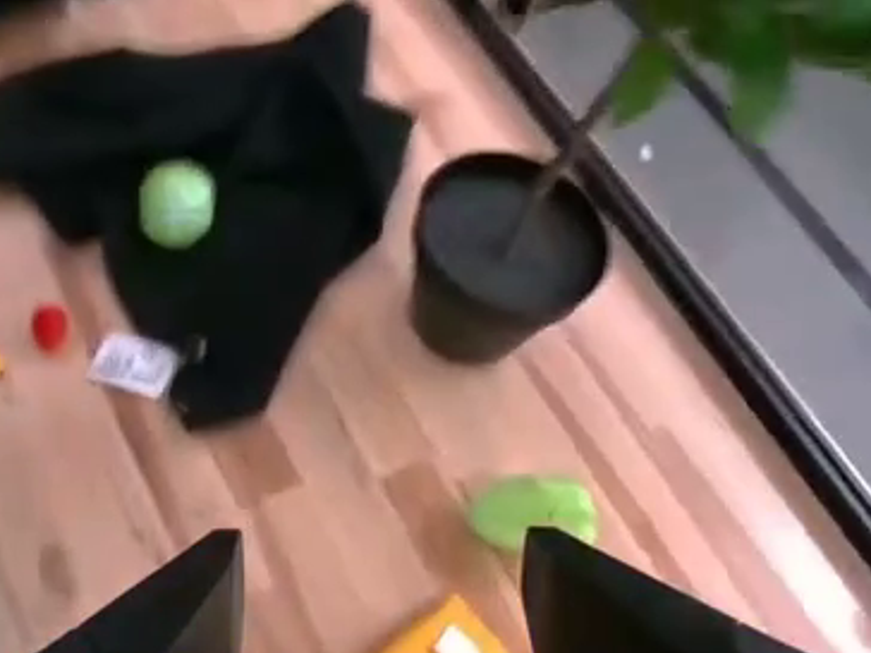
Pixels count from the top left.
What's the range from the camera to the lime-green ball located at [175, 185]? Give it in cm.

51 cm.

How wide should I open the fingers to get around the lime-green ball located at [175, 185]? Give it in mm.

49 mm.

